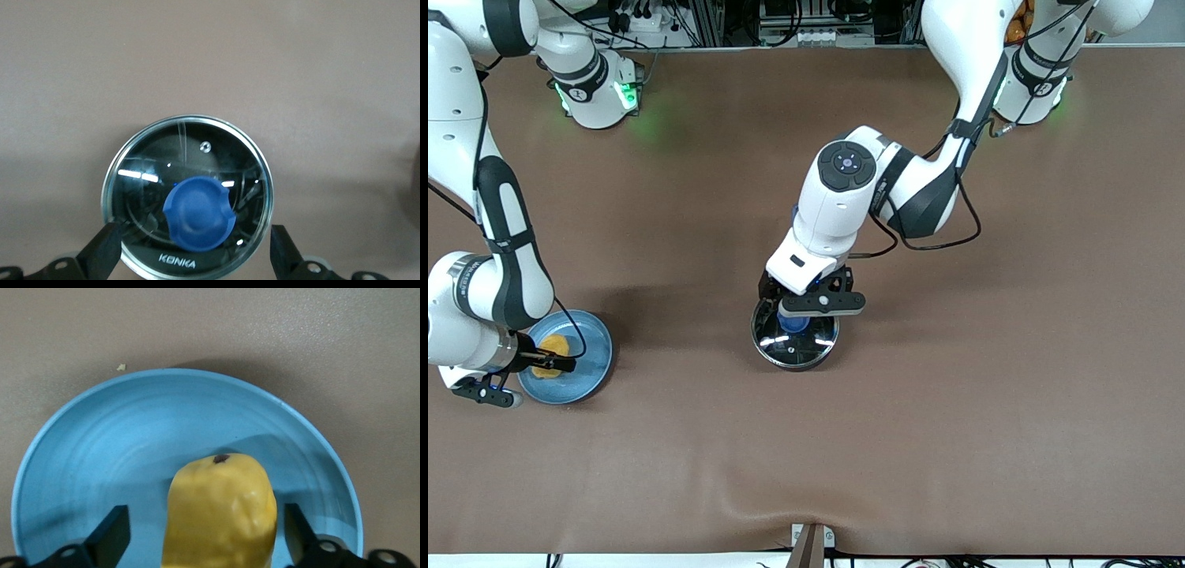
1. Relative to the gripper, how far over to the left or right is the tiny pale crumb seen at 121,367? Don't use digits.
Five centimetres to the left.
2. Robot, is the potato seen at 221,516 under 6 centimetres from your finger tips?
Yes.
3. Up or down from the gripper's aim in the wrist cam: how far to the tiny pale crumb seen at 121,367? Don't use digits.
Nine centimetres up.
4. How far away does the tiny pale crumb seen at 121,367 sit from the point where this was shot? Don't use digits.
Sixteen centimetres.
